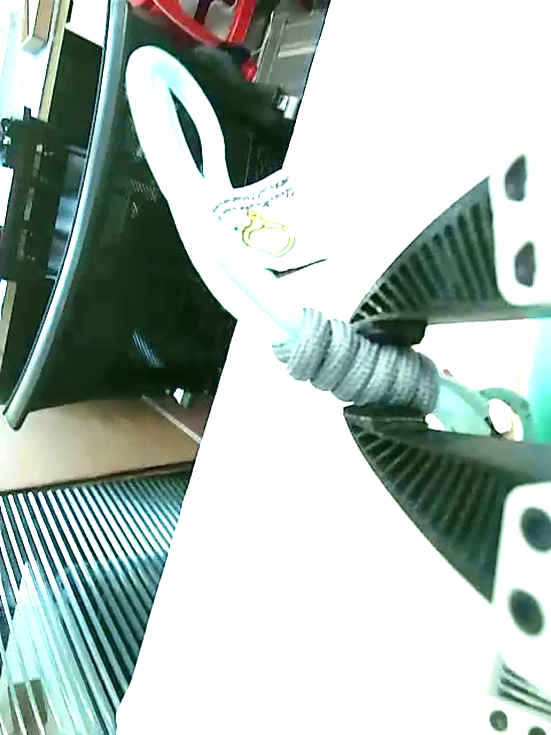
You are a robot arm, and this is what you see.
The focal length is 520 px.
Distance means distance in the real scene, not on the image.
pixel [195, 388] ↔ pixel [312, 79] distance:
486 mm
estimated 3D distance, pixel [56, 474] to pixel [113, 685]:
453 mm
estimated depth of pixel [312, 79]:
531 mm
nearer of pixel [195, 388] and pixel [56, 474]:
Pixel [195, 388]
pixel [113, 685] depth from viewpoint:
834 mm
